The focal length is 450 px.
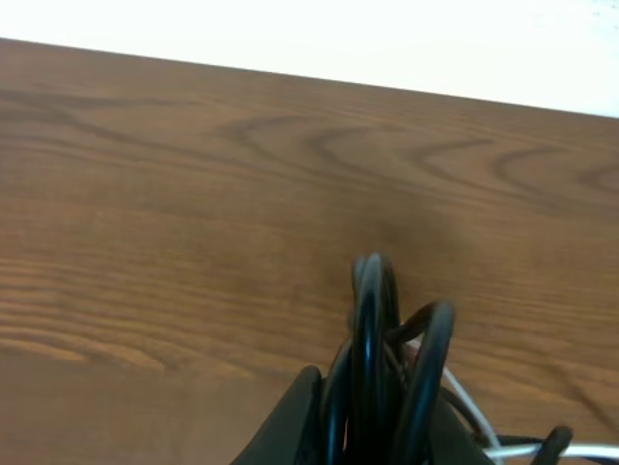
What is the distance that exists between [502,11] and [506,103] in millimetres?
123

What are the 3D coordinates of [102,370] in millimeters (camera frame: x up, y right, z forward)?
(-109, -161, 374)

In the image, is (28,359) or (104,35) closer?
(28,359)

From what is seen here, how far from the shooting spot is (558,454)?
326 millimetres

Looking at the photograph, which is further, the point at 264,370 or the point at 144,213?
the point at 144,213

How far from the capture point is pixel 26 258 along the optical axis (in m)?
0.42

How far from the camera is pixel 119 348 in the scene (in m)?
0.38

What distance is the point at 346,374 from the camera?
83 mm

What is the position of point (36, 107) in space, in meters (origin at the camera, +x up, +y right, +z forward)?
(0.133, -0.287, 0.511)

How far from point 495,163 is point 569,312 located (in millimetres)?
178

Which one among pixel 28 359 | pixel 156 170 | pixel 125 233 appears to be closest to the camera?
pixel 28 359

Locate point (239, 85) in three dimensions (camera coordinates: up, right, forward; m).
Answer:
(0.171, -0.079, 0.533)

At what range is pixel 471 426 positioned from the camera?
0.35 m

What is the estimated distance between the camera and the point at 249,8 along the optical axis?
1.571ft

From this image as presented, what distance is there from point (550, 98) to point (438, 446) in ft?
1.85

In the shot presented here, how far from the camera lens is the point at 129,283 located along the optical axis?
1.349 feet

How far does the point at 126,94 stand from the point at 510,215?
438mm

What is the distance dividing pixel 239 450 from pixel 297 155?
0.934 feet

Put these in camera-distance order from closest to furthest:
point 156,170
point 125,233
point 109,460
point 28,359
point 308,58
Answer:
point 109,460, point 28,359, point 125,233, point 156,170, point 308,58

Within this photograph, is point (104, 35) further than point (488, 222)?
Yes

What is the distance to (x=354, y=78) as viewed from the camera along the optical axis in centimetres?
53.5

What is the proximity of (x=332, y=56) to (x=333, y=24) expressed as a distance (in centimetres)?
4.0

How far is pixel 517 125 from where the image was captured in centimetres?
51.0
